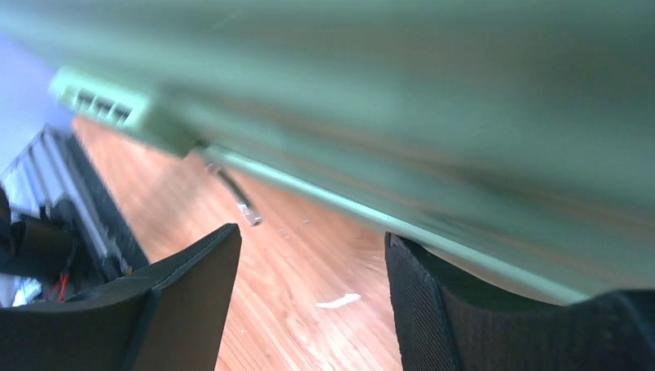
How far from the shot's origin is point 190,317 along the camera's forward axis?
95 millimetres

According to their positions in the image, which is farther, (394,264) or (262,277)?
(262,277)

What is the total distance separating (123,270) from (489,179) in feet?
1.331

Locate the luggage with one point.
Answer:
(437,91)

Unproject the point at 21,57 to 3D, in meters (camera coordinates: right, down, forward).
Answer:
(-0.472, -0.197, 0.533)

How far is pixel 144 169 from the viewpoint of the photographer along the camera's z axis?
1.402 feet

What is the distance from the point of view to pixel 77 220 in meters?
0.441

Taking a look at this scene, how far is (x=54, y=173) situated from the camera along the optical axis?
1.706 ft

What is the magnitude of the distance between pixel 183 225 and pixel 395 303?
0.292 m

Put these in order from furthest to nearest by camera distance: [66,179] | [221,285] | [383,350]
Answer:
[66,179], [383,350], [221,285]

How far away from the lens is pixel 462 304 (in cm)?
6.6

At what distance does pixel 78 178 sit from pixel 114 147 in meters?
0.076

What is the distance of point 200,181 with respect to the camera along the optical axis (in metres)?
0.376

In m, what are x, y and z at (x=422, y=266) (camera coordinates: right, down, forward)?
(0.026, 0.022, 0.096)

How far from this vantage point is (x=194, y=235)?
13.68 inches

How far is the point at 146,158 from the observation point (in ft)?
1.426

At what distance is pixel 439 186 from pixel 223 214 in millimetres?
281

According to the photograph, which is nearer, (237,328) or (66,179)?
(237,328)
